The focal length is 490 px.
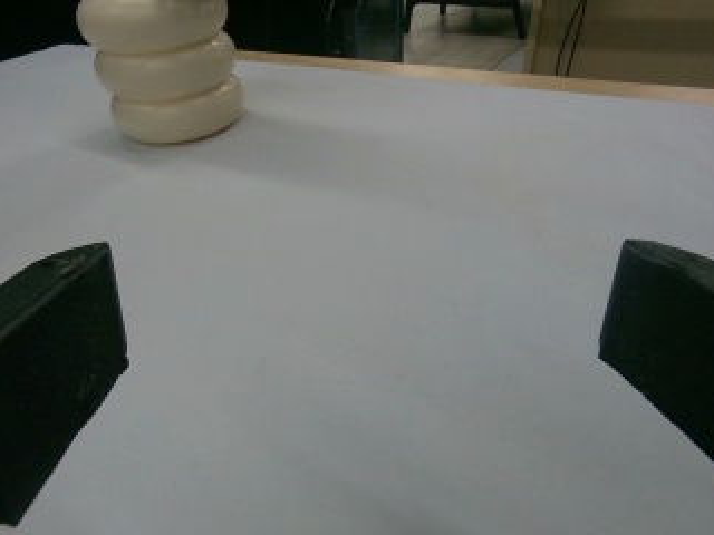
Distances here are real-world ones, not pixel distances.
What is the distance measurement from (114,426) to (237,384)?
0.146 ft

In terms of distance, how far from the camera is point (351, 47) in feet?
5.592

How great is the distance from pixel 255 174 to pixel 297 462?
0.203 metres

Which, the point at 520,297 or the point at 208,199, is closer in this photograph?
the point at 520,297

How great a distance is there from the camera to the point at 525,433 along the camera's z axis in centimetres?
15.6

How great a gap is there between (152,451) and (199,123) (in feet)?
0.849

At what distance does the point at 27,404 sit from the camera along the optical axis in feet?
0.205

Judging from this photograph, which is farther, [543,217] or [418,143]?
[418,143]

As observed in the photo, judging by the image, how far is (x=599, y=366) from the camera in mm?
174

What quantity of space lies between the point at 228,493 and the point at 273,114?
314mm

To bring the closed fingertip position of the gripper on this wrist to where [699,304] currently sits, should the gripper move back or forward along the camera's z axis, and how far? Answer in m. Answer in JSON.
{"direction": "back", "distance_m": 0.037}

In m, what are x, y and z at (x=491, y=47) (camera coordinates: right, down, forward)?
(0.802, -1.314, 2.937)

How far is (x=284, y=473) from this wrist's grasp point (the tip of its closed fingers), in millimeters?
72

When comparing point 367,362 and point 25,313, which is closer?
point 25,313

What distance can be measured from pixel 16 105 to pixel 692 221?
0.556 metres

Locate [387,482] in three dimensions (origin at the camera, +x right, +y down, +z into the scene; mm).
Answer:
(9, 64, 145)

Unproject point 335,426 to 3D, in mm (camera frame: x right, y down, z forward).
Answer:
(-7, 53, 161)

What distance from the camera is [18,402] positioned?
0.200ft

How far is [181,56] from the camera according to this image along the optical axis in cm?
32.1

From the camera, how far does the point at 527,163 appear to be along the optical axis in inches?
11.64

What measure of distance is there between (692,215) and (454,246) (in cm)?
11.7

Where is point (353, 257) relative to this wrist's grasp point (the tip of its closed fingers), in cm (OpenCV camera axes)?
(-0.4, -1.1, 11.9)

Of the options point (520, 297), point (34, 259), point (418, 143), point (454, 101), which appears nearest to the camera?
point (520, 297)

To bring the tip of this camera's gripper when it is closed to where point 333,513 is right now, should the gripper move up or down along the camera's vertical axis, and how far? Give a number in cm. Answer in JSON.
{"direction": "down", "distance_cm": 6.4}

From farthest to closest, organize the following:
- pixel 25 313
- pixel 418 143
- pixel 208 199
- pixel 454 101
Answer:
pixel 454 101, pixel 418 143, pixel 208 199, pixel 25 313

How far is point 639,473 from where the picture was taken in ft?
0.469

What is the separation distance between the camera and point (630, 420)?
157 mm
